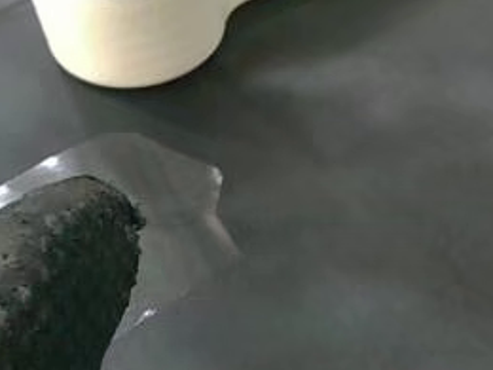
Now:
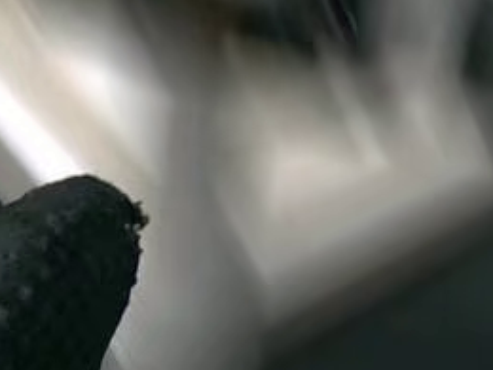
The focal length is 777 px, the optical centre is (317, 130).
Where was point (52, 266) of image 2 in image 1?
on the gripper
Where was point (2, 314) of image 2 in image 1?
on the gripper
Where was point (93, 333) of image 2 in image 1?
on the gripper
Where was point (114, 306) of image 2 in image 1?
on the gripper
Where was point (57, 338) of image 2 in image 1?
on the gripper
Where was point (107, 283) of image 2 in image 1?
on the gripper
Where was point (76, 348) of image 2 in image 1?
on the gripper
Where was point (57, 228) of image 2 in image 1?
on the gripper
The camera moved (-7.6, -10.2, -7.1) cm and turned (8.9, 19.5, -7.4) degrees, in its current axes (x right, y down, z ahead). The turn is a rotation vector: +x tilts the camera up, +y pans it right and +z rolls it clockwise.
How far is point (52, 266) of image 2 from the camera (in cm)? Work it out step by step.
In image 1: it moves with the camera, so can't triangulate
Depth by eye: about 7.2 cm
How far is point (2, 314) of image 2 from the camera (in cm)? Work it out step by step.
In image 1: it moves with the camera, so can't triangulate
Depth by eye: about 6.6 cm
